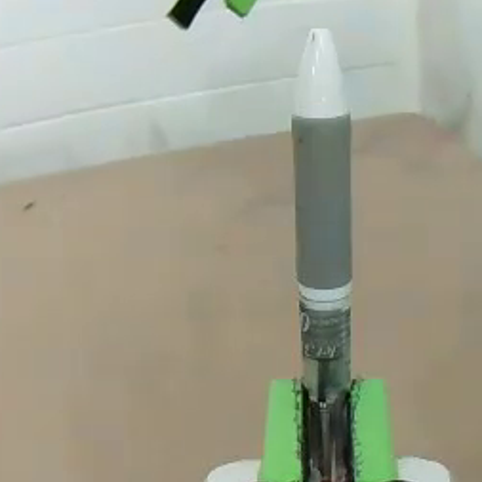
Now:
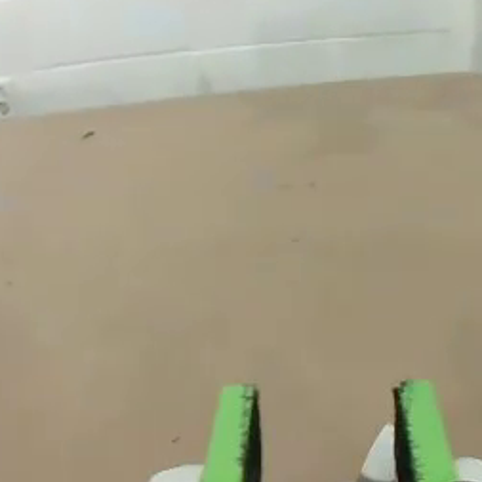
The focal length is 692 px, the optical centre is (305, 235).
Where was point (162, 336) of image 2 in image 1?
[104, 410]
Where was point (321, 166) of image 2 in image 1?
[258, 224]
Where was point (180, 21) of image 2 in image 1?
[128, 73]
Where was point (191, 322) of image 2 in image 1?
[131, 395]
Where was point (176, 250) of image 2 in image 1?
[116, 321]
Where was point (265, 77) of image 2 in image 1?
[217, 122]
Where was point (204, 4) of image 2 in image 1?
[152, 55]
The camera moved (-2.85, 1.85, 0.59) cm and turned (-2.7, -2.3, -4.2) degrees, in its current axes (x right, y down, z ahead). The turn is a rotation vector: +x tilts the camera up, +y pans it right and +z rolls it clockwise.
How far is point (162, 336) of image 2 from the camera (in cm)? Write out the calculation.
Same point in image 1: (104, 410)
Lens distortion: too large to triangulate
Estimated depth: about 41.0 cm
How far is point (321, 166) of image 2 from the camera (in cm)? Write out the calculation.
Same point in image 1: (258, 224)
Lens distortion: small
Corrected for the turn = (258, 224) rotated by (2.7, 2.3, 4.2) degrees = (288, 189)
Parallax in x = 288 - 321 = -33 px
Pixels from centre = 288 - 305 = -17 px
Depth = (focal length * move right - pixels from centre * move ahead) / parallax = (692 * (-2.85) - (-17) * 0.59) / (-33) = (-1972.2 - (-10.03)) / (-33) = -1962.17 / (-33) = 59.5 cm
